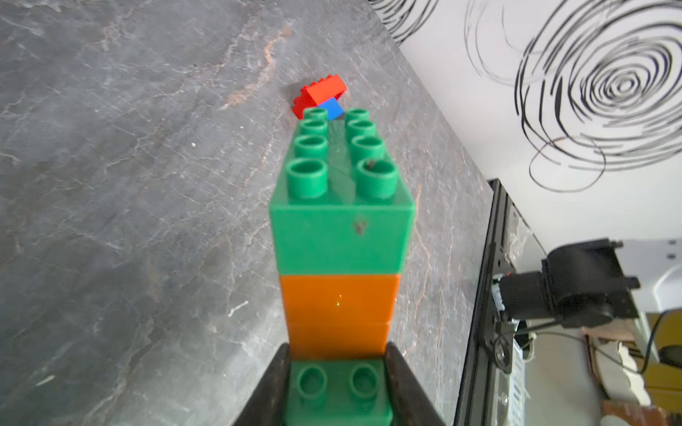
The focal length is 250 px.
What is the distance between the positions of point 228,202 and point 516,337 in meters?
0.466

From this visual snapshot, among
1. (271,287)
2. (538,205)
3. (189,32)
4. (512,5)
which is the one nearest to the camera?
(271,287)

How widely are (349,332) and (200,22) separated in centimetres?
29.6

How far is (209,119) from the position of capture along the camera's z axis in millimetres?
209

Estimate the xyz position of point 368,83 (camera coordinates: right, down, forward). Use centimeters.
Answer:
(4.3, -19.1, 39.3)

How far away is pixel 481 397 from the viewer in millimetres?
305

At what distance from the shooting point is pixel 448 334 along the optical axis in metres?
0.309

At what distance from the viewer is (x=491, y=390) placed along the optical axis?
0.319m

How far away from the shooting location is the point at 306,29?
33.8 cm

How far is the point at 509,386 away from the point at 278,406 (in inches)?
16.11

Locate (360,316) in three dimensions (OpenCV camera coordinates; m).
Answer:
(0.005, 0.027, 0.069)

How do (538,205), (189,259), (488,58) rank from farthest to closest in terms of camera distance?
(538,205), (488,58), (189,259)

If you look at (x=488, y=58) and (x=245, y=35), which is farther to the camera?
(x=488, y=58)

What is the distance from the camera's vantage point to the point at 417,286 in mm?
303

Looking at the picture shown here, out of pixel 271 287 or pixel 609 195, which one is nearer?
pixel 271 287

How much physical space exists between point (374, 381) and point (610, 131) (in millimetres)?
657

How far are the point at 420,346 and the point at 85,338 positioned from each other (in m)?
0.274

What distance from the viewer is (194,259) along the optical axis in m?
0.169

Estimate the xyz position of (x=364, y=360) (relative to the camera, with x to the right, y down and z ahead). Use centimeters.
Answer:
(0.7, 4.3, 7.7)

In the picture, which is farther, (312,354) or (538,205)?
(538,205)

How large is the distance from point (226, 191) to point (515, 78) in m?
0.571

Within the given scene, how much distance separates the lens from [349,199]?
2.15 inches

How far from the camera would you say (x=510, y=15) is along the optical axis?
0.452 m
